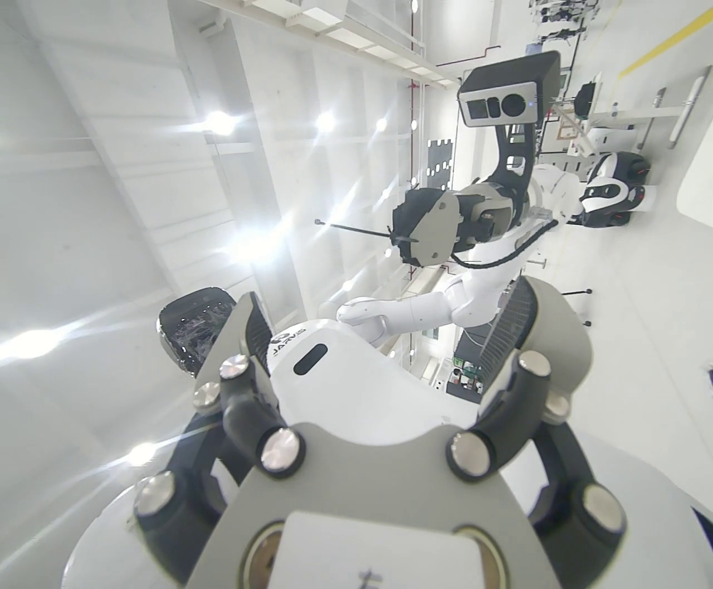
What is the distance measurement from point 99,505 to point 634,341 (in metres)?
6.421

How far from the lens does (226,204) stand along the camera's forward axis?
4.008 metres

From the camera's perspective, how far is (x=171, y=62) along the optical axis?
320.8 cm

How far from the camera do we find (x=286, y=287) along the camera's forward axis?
5.417 meters

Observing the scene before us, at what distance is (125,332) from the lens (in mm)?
3311

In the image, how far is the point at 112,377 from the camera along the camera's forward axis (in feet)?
10.752

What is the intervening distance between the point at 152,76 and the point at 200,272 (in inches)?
101.33

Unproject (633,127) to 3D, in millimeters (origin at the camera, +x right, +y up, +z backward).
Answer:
(2451, 1420, -2379)

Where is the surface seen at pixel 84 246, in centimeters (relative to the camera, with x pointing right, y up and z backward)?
(-348.0, 34.0, -293.9)

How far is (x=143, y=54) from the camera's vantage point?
118.25 inches

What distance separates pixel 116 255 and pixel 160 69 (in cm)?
243.2

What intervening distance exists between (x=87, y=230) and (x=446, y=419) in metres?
4.451

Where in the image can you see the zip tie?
[351, 226]

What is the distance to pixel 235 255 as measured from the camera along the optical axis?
13.943 feet

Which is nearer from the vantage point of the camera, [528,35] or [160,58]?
[160,58]

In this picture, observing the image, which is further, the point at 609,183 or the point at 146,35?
the point at 146,35

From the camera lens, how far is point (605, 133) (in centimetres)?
248.0
